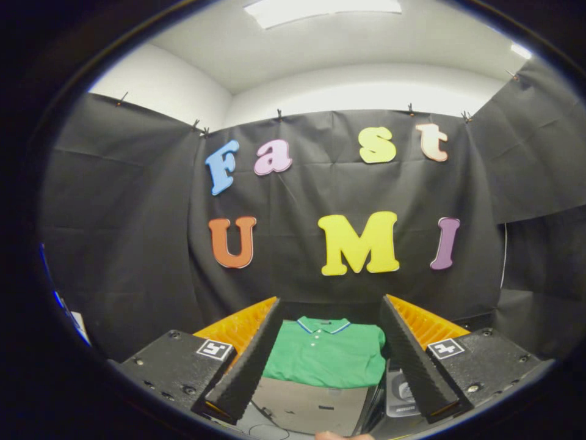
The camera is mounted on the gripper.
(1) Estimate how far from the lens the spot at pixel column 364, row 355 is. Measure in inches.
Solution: About 13.5 inches from the camera.
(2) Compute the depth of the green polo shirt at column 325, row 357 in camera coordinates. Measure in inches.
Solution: Close to 14.1 inches.
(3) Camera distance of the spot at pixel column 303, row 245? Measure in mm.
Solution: Maybe 870 millimetres.
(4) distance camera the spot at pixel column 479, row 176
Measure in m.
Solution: About 0.654 metres.
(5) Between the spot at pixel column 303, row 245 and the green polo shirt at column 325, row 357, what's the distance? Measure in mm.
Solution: Somewhere around 571 millimetres.
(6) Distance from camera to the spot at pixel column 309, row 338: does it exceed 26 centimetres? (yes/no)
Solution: yes
